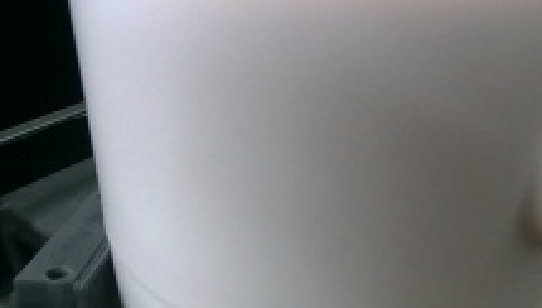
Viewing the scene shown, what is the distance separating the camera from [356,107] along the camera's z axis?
4.5cm

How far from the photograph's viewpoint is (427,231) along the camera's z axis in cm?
5.0

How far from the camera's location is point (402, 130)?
46mm

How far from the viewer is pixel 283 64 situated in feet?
0.14

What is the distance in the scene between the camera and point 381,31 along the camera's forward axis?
0.04 meters

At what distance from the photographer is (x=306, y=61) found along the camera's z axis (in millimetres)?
44

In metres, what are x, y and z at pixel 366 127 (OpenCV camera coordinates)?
(0.008, -0.002, 0.046)

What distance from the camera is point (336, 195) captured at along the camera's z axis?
0.05m

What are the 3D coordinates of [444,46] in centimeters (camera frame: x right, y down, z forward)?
(1.3, -0.8, 4.2)

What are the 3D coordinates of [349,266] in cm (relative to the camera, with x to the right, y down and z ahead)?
(0.7, 1.1, 5.2)

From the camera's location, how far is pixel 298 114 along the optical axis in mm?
46

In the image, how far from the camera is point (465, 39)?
42mm
